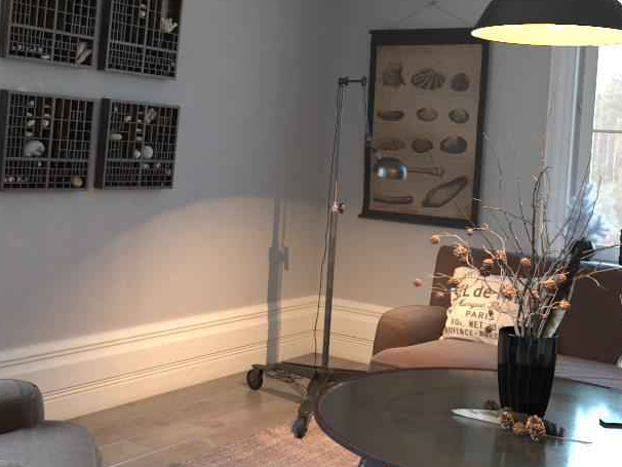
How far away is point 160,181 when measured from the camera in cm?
442

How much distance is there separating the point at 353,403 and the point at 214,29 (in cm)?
251

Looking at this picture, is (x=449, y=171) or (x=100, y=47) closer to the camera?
(x=100, y=47)

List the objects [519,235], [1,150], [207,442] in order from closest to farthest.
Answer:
[1,150] < [207,442] < [519,235]

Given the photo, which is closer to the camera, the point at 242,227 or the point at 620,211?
the point at 620,211

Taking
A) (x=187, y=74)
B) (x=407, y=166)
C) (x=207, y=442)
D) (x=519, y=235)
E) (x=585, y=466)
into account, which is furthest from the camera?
(x=407, y=166)

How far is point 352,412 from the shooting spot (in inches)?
111

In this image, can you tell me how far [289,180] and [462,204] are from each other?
103 centimetres

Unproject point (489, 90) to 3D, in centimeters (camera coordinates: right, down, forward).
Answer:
(100, -80, 507)

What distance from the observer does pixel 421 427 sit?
8.87 feet

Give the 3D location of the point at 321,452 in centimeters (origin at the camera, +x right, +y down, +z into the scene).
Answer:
(4, 90, 383)

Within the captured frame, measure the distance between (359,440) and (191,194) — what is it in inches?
95.3

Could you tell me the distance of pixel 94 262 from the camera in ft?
13.8

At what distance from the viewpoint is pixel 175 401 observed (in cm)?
450

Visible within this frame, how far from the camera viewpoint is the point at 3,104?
3.64 metres

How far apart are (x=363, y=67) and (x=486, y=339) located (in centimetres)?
203

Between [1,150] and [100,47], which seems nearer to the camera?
[1,150]

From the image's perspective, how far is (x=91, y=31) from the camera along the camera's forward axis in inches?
156

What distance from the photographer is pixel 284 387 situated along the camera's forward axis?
4.90m

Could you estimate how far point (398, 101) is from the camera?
5.34 meters

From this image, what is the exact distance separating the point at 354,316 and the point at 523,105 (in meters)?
1.64

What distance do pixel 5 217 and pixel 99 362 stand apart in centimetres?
87

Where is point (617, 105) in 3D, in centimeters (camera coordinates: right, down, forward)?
(160, -67, 472)
